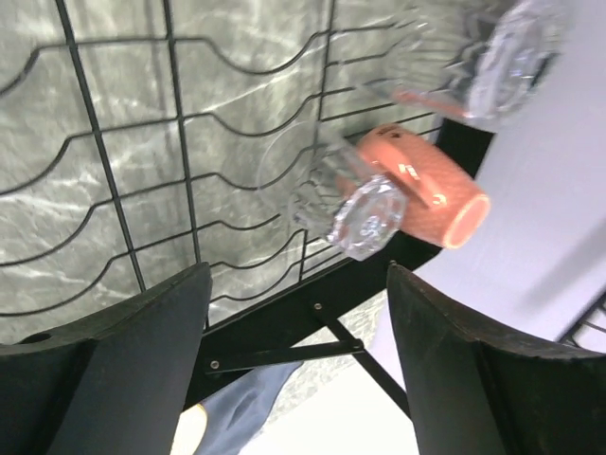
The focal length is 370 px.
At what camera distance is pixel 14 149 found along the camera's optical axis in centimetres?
16.3

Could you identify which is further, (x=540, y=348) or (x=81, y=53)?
(x=81, y=53)

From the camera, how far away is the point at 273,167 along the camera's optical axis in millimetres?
265

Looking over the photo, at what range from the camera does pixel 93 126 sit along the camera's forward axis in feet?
0.584

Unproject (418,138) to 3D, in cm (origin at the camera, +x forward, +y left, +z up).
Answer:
(26.5, -7.7, 6.2)

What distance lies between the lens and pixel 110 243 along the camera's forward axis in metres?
0.219

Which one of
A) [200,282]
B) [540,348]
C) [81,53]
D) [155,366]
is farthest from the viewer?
[81,53]

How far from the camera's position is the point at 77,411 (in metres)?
0.066

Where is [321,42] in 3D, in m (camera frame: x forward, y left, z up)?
(0.231, -0.007, 0.114)

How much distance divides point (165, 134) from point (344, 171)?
0.101 metres

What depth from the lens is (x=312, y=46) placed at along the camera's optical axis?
0.753 ft

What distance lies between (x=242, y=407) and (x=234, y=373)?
0.195m

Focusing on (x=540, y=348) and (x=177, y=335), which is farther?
(x=177, y=335)

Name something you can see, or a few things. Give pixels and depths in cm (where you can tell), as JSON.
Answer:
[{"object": "clear glass", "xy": [352, 201]}, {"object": "terracotta cup", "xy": [428, 188], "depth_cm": 23.3}]

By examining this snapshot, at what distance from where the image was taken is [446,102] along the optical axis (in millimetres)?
188

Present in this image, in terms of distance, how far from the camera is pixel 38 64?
0.499 feet

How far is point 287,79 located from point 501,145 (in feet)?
0.687

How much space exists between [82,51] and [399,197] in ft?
0.552
